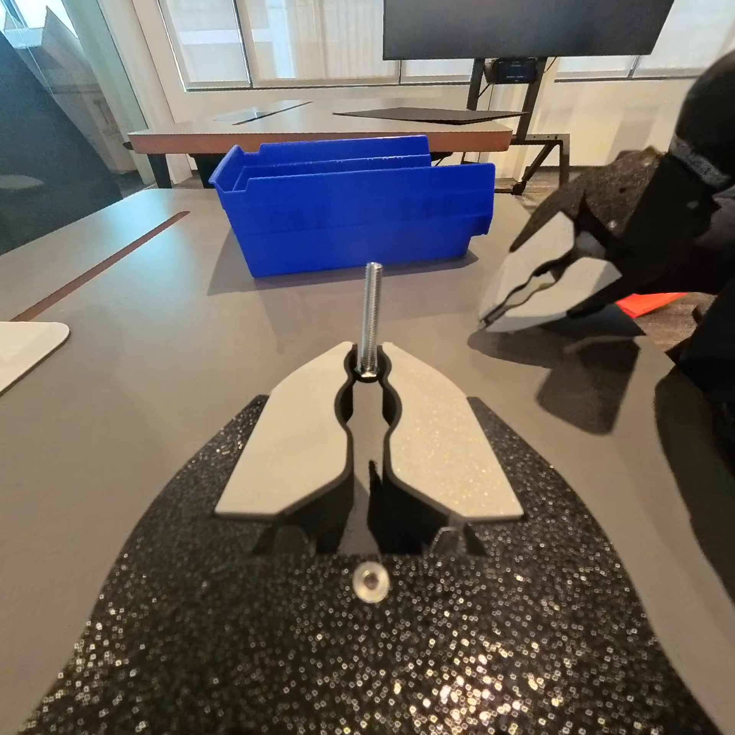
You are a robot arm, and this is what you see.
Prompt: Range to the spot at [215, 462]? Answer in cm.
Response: 7.4

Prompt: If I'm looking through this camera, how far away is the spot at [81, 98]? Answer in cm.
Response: 275.7

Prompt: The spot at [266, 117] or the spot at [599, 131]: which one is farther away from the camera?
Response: spot at [599, 131]

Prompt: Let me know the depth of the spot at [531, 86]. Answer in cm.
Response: 212.5

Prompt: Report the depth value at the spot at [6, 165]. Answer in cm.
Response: 77.5

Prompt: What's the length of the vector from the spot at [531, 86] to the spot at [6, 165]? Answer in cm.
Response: 282.9

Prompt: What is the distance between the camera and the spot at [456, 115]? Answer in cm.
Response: 77.2

